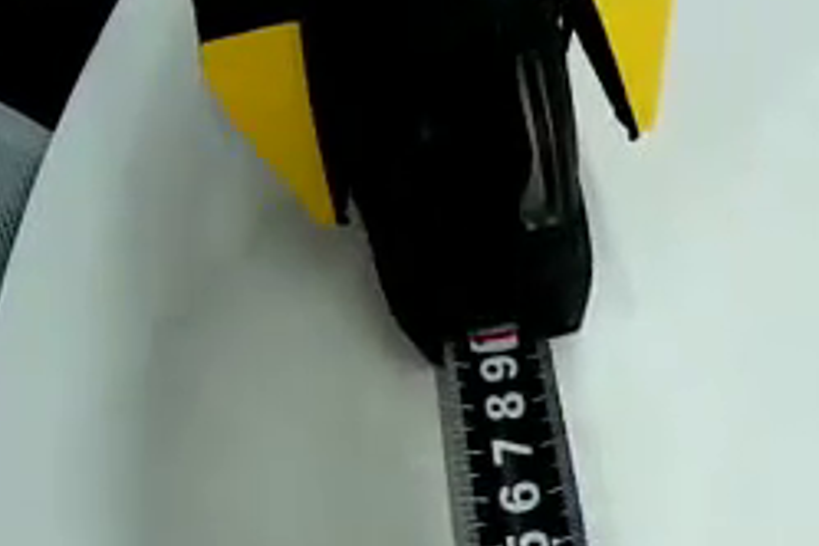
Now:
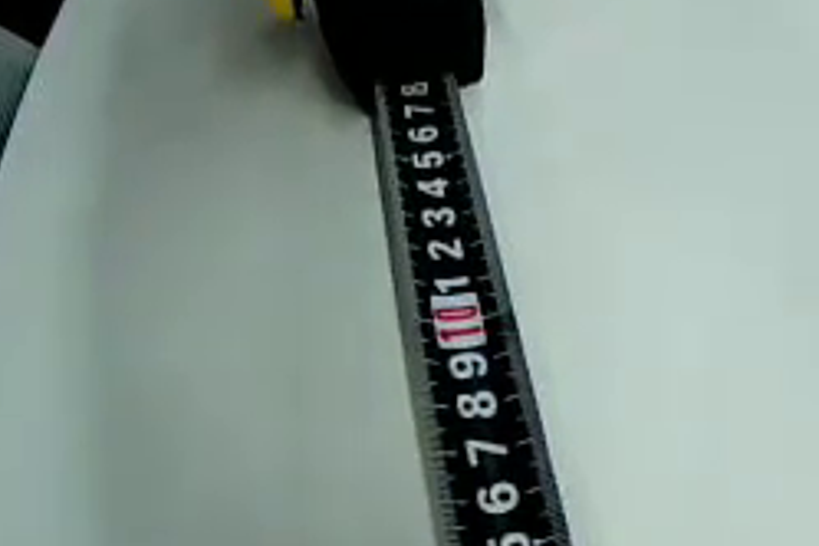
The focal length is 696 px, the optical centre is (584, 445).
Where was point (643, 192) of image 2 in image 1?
[772, 533]
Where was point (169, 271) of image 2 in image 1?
[191, 541]
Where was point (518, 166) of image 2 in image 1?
[622, 478]
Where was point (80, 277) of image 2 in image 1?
[88, 511]
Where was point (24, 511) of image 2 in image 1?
out of view
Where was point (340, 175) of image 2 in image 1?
[398, 454]
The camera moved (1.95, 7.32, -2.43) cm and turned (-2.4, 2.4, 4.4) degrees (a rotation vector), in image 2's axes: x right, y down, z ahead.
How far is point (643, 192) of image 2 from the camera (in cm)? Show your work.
Match in image 1: (772, 533)
Lens distortion: too large to triangulate
Depth ≈ 16.6 cm
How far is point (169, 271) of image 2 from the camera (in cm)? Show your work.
Match in image 1: (191, 541)
Lens distortion: too large to triangulate
Depth ≈ 16.6 cm
